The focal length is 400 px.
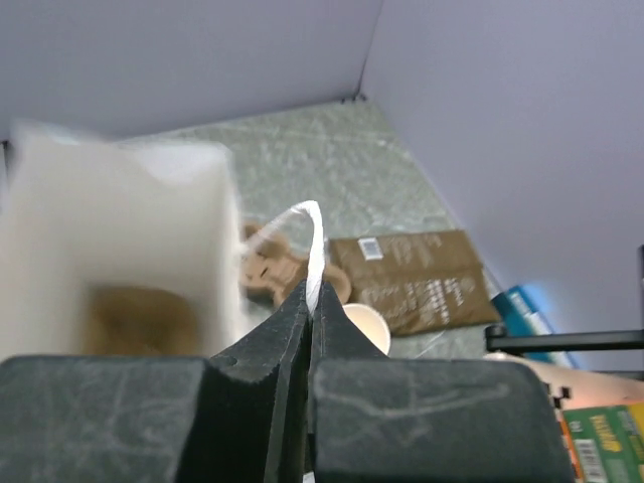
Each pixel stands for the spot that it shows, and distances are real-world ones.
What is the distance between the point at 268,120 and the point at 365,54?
0.878ft

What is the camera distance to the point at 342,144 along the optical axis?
86.1 centimetres

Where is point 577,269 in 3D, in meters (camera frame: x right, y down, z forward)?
(0.381, 0.046, 0.604)

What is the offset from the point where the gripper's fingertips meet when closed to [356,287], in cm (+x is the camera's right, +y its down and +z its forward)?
(5.0, 6.1, 50.2)

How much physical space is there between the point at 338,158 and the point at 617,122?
1.604 ft

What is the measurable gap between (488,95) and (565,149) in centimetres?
15.8

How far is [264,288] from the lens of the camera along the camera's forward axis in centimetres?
59.9

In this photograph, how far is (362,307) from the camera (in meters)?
0.522

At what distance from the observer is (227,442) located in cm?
4.2

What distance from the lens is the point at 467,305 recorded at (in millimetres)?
691

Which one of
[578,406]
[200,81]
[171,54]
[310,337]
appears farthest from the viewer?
[200,81]

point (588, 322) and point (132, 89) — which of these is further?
point (132, 89)

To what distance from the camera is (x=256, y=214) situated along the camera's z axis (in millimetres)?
730

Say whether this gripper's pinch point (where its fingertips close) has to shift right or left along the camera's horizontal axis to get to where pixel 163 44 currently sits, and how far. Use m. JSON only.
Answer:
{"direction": "left", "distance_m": 0.278}

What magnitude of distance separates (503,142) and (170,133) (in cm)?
62.9

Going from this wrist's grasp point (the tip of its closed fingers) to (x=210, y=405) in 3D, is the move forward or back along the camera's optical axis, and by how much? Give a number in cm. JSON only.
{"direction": "back", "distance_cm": 11.3}

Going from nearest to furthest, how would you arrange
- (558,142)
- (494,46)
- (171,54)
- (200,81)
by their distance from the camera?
1. (558,142)
2. (494,46)
3. (171,54)
4. (200,81)

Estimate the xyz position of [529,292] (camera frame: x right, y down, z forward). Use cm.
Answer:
(35.9, 9.5, 70.5)

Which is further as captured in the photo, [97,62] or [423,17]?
[423,17]

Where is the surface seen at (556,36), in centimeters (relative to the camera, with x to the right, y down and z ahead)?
(30.3, -27.0, 52.1)

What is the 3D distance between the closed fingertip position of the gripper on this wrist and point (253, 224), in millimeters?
514

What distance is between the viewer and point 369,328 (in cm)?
51.2

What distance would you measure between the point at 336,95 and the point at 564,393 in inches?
30.60

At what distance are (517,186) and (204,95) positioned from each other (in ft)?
2.014

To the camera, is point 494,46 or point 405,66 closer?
point 494,46

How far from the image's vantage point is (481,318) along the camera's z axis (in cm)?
69.2

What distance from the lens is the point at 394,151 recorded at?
0.880 meters
